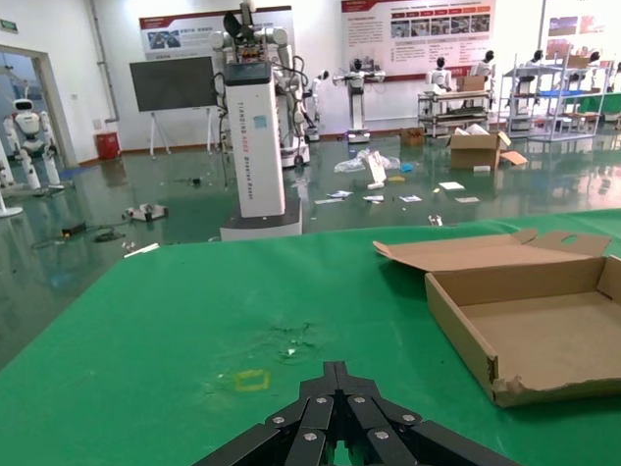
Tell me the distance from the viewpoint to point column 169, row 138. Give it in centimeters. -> 640
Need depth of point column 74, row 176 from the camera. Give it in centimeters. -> 549
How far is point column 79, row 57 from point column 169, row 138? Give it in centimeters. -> 172
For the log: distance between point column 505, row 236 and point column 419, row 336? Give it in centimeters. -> 34
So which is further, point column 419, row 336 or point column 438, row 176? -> point column 438, row 176
